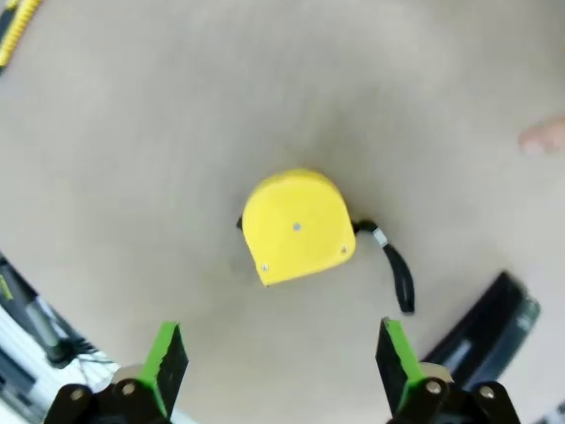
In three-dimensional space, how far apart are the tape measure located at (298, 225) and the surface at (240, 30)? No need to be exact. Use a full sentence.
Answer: As the crow flies, the tape measure located at (298, 225) to the surface at (240, 30) is 11 cm.
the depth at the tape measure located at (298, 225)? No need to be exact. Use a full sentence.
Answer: The depth of the tape measure located at (298, 225) is 19 cm.
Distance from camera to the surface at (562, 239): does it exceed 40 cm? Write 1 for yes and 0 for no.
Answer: 0
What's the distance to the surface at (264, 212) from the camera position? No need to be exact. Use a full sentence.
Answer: The surface at (264, 212) sits 19 cm from the camera.
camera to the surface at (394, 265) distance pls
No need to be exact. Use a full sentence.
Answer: The surface at (394, 265) appears at a camera distance of 21 cm.
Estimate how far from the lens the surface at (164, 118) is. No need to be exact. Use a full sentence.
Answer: In camera coordinates, the surface at (164, 118) has a depth of 19 cm.
